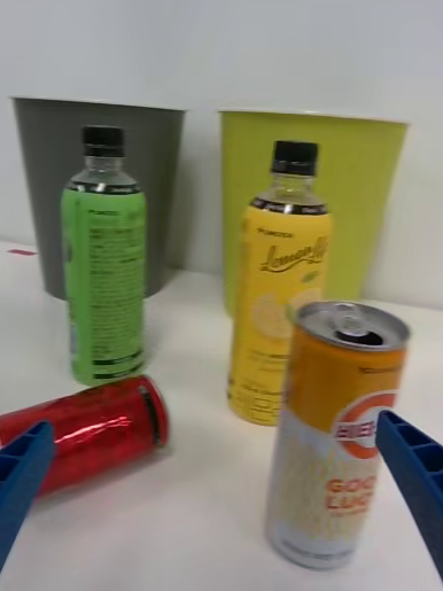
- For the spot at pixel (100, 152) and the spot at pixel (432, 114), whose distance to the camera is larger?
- The spot at pixel (432, 114)
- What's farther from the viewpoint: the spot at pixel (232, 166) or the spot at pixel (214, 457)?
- The spot at pixel (232, 166)
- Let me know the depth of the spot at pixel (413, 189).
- Around 56.6 cm
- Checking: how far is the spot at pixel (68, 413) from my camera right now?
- Around 25.9 cm
